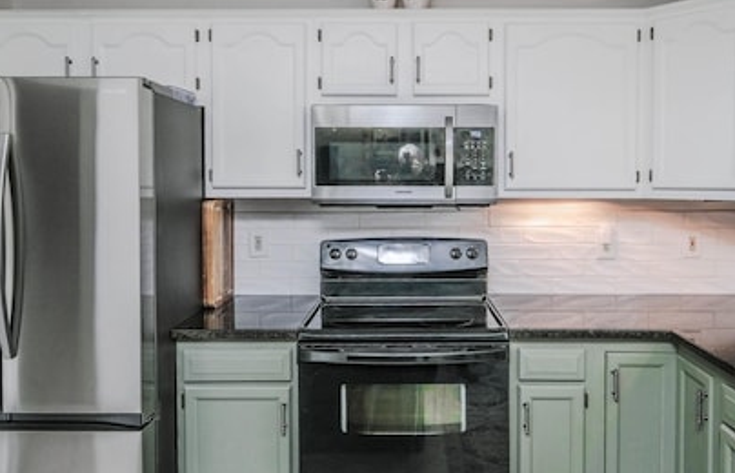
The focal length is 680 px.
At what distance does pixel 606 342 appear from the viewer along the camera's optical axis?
2.48 meters

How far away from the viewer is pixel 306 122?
9.18 feet

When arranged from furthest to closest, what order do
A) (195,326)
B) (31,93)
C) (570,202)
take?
(570,202), (195,326), (31,93)

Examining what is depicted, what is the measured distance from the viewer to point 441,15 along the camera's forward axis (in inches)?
108

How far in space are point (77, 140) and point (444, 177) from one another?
1338 millimetres

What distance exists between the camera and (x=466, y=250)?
2969 mm

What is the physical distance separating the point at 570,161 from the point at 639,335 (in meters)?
0.75

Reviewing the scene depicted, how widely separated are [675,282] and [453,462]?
1.42 metres

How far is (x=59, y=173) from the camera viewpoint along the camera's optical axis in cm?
219

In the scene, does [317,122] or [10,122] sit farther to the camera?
[317,122]

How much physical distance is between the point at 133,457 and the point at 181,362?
386mm

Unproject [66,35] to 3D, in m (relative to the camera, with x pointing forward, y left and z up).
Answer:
(2.80, 1.24, 0.83)

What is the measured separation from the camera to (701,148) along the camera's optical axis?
2519 mm

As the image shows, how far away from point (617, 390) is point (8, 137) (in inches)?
89.2

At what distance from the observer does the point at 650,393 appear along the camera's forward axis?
97.6 inches

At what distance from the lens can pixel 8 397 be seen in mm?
2255

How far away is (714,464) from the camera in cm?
216

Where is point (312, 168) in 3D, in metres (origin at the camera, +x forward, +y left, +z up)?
(2.79, 0.23, 0.28)

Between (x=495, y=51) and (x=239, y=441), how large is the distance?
6.00 ft

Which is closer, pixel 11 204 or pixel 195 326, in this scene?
pixel 11 204

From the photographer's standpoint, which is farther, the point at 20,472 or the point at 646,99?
the point at 646,99

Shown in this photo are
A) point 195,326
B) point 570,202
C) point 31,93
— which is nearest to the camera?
point 31,93

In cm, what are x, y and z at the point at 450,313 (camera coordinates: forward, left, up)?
(277, -34, -31)
